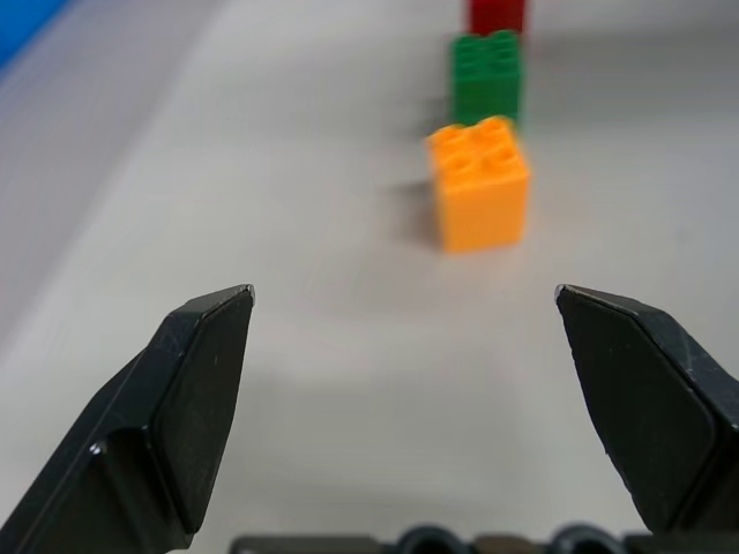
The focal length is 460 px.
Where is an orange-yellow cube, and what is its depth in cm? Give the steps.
Location: (480, 170)
Edge pixels: (473, 125), (490, 246)
Apparent size = √((490 − 473)² + (246 − 125)²) = 122 px
True size ≈ 4.7 cm
Distance from the camera = focal length × true size / apparent size = 460 × 4.7 / 122 = 17.7 cm
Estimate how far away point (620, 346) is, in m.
0.079
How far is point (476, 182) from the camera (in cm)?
15.9
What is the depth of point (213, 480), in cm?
7.8
